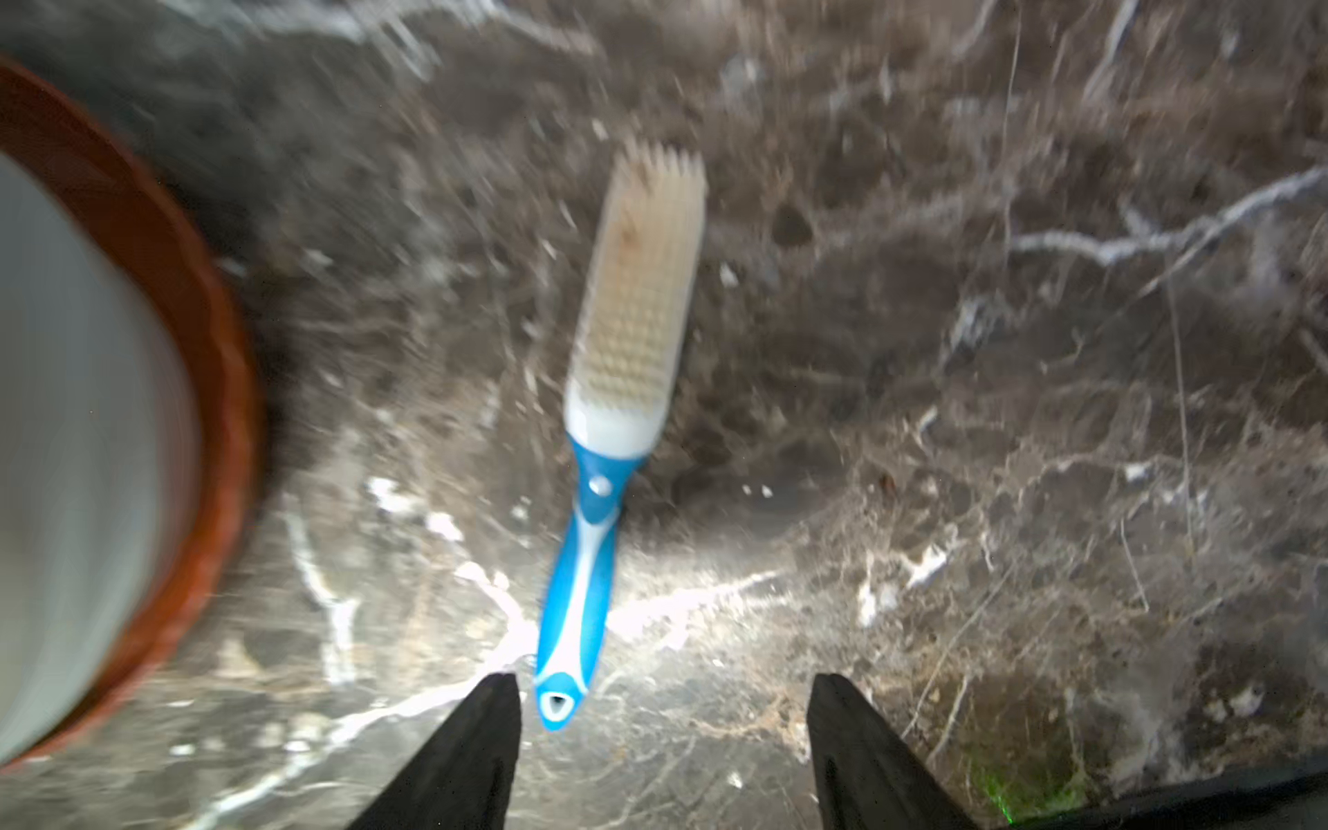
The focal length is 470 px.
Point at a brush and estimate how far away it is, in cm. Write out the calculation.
Location: (647, 243)
Endpoints: (567, 430), (653, 447)
Apparent span = sqrt((653 - 567)^2 + (447 - 430)^2) = 88 px
Actual span ≈ 3.2 cm
Distance = focal length * actual span / apparent span = 470 * 3.2 / 88 = 17.1 cm
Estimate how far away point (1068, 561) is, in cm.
19.1
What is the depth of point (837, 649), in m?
0.185
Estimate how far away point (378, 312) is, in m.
0.168
